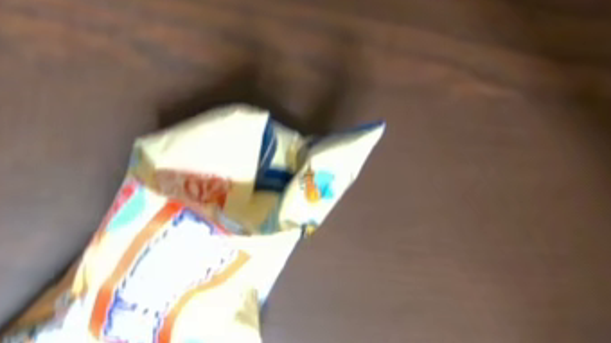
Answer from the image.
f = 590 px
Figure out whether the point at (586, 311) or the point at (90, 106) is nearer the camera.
That would be the point at (90, 106).
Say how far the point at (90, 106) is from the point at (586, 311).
Roughly 290 mm.
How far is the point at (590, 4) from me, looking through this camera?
Close to 336 mm.
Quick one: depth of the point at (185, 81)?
297 mm, roughly.
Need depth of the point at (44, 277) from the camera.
Close to 285 mm.
